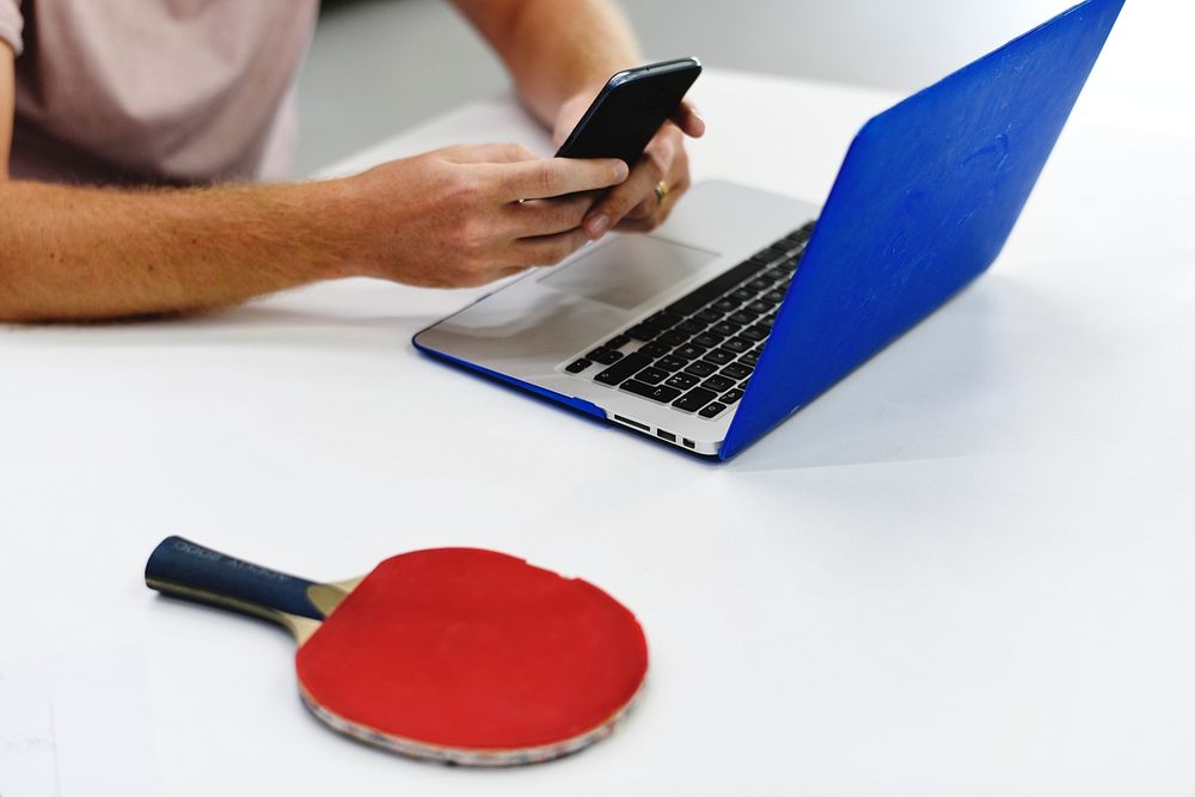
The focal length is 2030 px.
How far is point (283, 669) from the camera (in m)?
1.032
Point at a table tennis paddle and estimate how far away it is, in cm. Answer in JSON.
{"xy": [440, 648], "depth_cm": 100.8}
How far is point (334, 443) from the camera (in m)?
1.200
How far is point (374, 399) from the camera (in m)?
1.248
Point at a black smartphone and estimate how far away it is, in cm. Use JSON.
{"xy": [631, 110], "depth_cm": 126.7}
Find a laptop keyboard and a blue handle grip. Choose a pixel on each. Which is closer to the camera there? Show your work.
Laptop keyboard: at (702, 337), depth ≈ 128.6 cm
Blue handle grip: at (226, 581), depth ≈ 105.6 cm
Comparison: 105.6 < 128.6
Closer: blue handle grip
